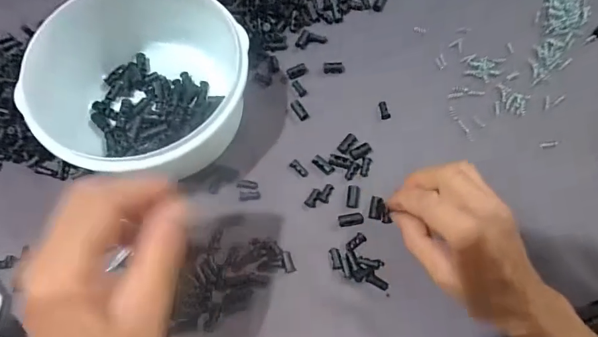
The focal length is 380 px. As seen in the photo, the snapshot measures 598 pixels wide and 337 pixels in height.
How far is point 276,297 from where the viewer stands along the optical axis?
0.986ft

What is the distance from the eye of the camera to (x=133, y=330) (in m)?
0.179

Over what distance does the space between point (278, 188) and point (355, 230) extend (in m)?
0.073

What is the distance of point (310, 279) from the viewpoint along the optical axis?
11.98 inches

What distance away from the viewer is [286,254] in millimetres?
304

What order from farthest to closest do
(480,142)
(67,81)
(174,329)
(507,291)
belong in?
(480,142) → (67,81) → (174,329) → (507,291)

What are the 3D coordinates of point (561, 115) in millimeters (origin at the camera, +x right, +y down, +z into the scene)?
(240, -49, 347)

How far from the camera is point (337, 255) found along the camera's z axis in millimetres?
308

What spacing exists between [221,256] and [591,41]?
409 millimetres

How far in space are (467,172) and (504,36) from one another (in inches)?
7.43

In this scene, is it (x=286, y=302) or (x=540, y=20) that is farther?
(x=540, y=20)

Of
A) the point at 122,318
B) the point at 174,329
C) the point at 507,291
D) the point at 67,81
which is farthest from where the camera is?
the point at 67,81

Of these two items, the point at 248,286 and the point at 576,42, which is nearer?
the point at 248,286

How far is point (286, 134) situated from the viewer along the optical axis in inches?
13.56

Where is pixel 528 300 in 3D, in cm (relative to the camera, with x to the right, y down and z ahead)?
(14.6, 8.4, 24.1)

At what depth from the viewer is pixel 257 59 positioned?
1.202ft

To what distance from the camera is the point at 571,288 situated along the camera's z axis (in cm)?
31.4

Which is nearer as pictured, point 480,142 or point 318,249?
point 318,249

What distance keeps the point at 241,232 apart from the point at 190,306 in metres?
0.067

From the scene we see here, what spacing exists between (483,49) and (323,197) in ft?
0.717

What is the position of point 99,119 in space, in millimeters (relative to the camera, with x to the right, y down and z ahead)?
(-178, -44, 338)

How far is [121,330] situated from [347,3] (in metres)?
0.350

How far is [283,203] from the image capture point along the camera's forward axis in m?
0.321
